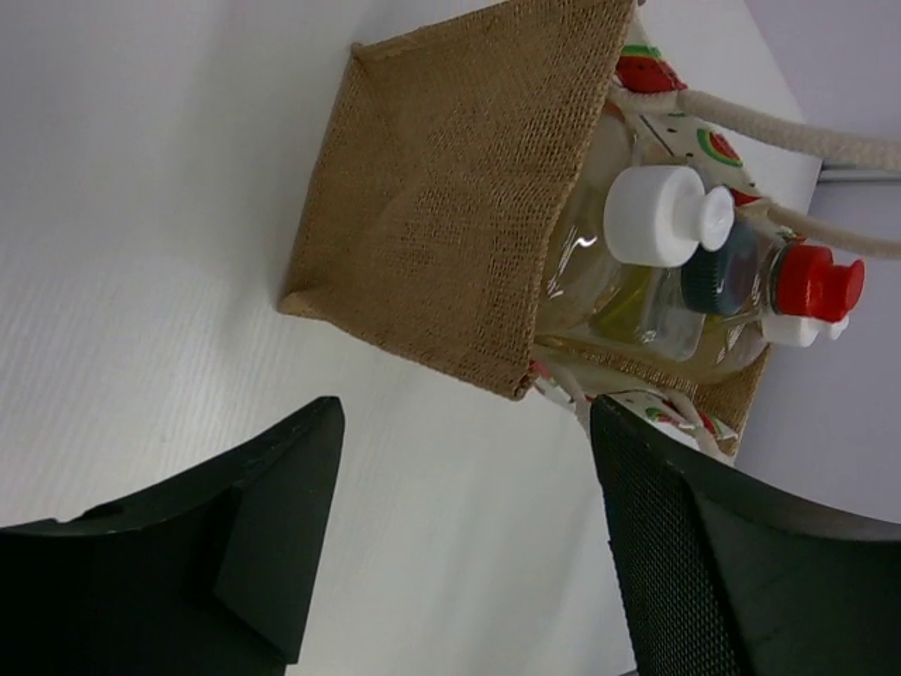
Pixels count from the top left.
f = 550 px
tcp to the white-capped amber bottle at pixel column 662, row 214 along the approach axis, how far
Approx. 2.0 inches.
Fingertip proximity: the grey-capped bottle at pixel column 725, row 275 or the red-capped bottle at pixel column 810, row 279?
The grey-capped bottle.
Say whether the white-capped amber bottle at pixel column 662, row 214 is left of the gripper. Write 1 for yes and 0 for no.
0
